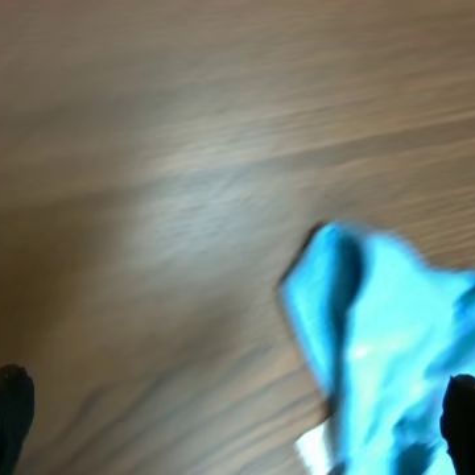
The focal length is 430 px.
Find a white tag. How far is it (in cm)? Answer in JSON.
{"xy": [314, 447], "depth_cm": 22.5}
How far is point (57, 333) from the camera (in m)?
0.19
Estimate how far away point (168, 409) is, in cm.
20.7
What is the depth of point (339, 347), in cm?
21.6
